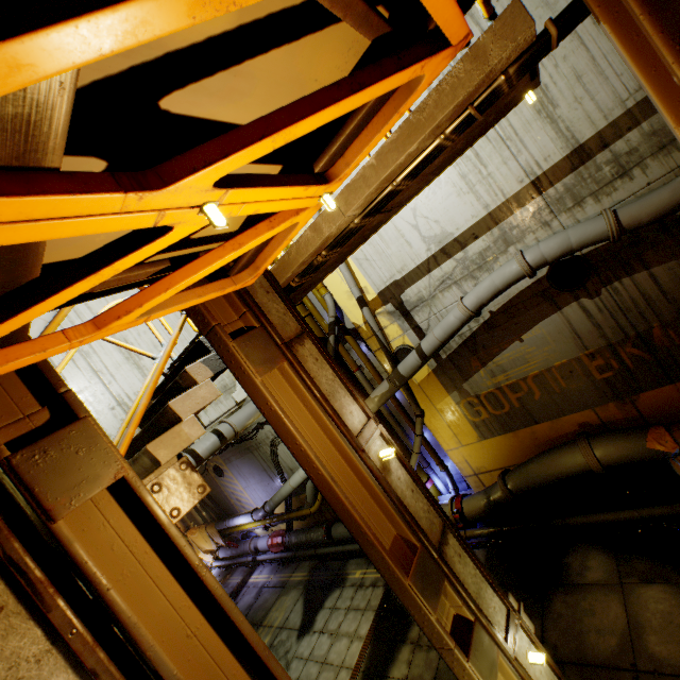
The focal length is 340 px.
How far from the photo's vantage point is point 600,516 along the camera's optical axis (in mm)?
7758

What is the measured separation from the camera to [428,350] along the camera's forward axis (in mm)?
8719

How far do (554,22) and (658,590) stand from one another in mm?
8893

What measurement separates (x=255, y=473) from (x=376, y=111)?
59.1 feet

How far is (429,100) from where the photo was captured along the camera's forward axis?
9.24 feet

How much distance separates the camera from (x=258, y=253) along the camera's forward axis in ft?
9.85

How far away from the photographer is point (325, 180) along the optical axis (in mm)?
2385

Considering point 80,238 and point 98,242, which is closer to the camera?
point 80,238

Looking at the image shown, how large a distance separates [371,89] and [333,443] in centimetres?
318

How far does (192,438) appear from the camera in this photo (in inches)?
138

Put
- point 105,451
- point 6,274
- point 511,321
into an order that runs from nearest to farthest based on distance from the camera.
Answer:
point 6,274
point 105,451
point 511,321

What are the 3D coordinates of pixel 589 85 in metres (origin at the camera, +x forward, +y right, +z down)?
(6.39, 4.68, -4.78)

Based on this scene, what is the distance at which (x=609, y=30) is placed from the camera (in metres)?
1.65

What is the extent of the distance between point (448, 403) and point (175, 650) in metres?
9.34

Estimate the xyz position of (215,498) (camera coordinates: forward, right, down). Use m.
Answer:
(20.88, -7.67, 9.75)

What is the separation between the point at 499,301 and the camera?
8594 mm

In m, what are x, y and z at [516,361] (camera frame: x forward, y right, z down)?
(8.96, 4.66, 0.57)

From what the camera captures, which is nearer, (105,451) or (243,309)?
(105,451)

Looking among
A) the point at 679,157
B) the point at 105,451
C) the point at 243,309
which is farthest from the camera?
the point at 679,157

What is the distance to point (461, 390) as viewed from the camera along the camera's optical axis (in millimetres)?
10047

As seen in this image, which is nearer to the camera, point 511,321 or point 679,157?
point 679,157

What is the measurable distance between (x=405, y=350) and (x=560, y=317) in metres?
4.07

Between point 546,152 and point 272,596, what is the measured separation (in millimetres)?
17475
